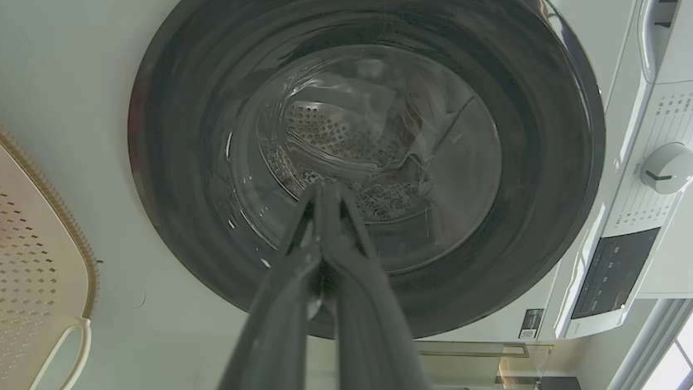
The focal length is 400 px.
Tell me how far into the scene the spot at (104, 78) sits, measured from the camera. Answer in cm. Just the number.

40.6

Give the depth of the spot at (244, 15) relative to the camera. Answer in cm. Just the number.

35.0

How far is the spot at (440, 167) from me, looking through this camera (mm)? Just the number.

478

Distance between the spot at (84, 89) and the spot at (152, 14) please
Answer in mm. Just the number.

122

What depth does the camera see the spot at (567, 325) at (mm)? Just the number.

619

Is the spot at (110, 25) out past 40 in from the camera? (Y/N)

N.

